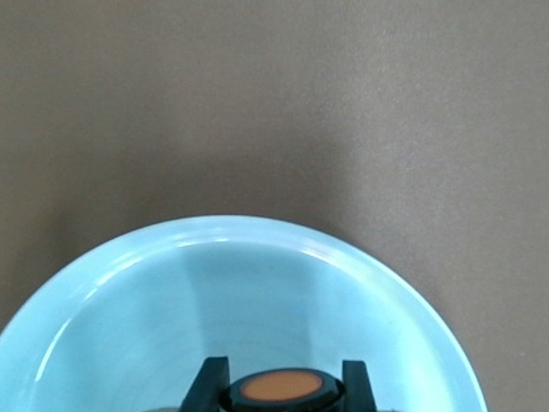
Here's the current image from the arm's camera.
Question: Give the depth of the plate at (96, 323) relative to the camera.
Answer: Somewhere near 19.1 centimetres.

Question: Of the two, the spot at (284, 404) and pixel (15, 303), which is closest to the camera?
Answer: The spot at (284, 404), I think.

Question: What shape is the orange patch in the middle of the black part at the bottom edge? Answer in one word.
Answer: Oval

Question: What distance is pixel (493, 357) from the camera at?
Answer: I'd estimate 18.8 centimetres.

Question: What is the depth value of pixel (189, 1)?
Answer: It's about 18.7 centimetres away.

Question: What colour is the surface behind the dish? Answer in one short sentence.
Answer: The surface is greyish brown.

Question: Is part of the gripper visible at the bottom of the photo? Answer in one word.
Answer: Yes

